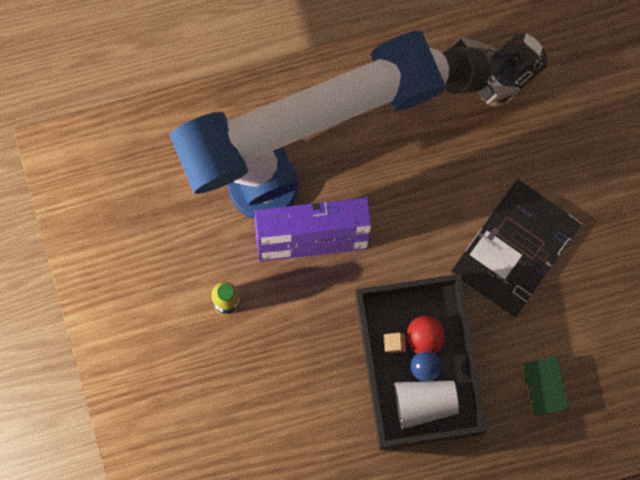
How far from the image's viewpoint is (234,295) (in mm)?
4923

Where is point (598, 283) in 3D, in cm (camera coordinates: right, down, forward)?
(53.2, 8.3, 504.4)

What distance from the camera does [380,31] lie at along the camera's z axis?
5.121m

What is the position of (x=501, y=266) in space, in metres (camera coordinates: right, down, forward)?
(0.346, 0.051, 5.035)

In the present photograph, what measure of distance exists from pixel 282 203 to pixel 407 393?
0.439m

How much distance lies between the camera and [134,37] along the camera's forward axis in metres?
5.912

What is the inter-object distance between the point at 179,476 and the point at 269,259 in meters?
0.445

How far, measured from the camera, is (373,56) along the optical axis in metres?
4.684

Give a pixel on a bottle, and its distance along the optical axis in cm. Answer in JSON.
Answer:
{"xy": [225, 298], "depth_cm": 489.8}

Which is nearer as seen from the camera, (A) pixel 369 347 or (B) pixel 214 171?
(B) pixel 214 171

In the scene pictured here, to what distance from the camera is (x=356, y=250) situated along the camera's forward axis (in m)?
5.045

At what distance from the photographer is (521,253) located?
504.0 centimetres

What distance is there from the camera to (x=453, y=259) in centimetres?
504.8

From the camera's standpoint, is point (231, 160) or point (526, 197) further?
point (526, 197)

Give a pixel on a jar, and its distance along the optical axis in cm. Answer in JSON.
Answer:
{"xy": [516, 64], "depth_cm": 488.8}

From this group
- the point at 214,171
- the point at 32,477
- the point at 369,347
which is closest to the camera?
the point at 214,171

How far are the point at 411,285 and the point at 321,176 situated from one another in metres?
0.289

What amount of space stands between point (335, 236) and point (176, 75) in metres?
1.158

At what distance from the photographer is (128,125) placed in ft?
16.678
